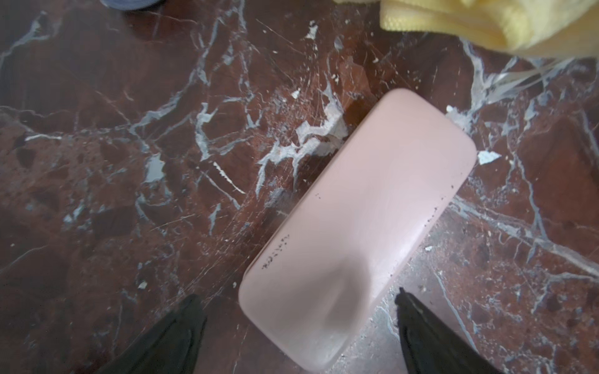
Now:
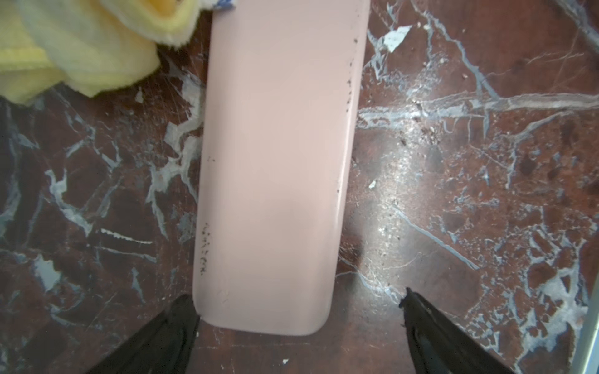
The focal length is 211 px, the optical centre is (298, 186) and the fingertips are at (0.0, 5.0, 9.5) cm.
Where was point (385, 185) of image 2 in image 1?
[438, 254]
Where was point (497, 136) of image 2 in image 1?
[536, 267]
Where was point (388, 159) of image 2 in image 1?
[449, 236]
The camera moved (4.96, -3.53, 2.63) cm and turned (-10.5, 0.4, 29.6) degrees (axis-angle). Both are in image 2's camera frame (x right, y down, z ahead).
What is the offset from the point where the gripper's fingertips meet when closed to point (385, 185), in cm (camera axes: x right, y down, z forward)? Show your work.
Match in image 1: (438, 254)
Lens distortion: small
Corrected for the turn = (438, 254) rotated by (10.5, -0.4, -29.6) degrees = (440, 139)
Shift in x = 440 - 385 = 55 px
Pixels from centre = 440 - 298 = 142 px
Depth = (focal length * move right - pixels from centre * move ahead) / shift = (211 * 4.96 - 142 * 2.63) / 55 = (1046.56 - 373.46) / 55 = 673.1 / 55 = 12.2 cm
Right of the camera = (x - centre x) * depth / focal length = (385 - 298) * 12.2 / 211 = 5.0 cm
Down from the camera = (y - centre y) * depth / focal length = (185 - 186) * 12.2 / 211 = -0.1 cm
Offset = (right, down, depth) - fingertips = (5.0, -0.1, 12.2) - (0.0, 5.0, 9.5) = (5.0, -5.1, 2.7) cm
Between the fingers? no
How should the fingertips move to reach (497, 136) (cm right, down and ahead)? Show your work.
Match in image 1: (536, 267)
Lens distortion: small
Corrected for the turn = (536, 267) rotated by (10.5, -0.4, -29.6) degrees = (532, 102)
Shift in x = 532 - 497 = 35 px
Pixels from centre = 532 - 298 = 234 px
Depth = (focal length * move right - pixels from centre * move ahead) / shift = (211 * 4.96 - 234 * 2.63) / 35 = (1046.56 - 615.42) / 35 = 431.14 / 35 = 12.3 cm
Right of the camera ~ 11.6 cm
Down from the camera ~ -2.7 cm
Offset = (right, down, depth) - fingertips = (11.6, -2.7, 12.3) - (0.0, 5.0, 9.5) = (11.6, -7.7, 2.8) cm
Between the fingers? no
